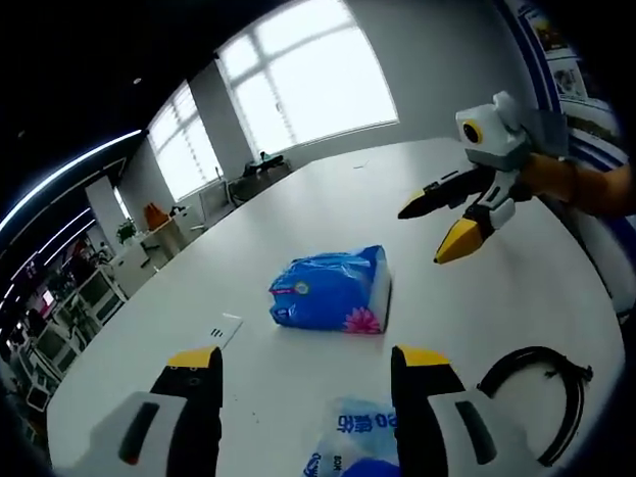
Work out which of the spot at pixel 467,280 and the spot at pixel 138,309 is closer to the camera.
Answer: the spot at pixel 467,280
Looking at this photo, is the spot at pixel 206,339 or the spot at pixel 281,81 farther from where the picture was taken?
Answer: the spot at pixel 281,81
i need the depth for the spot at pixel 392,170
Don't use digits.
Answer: seven hundred fifty-two millimetres
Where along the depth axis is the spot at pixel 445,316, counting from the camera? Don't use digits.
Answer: one hundred ninety-seven millimetres
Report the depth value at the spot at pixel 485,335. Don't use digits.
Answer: one hundred fifty-three millimetres
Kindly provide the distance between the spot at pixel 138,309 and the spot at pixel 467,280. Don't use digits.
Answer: seven hundred seventy-one millimetres
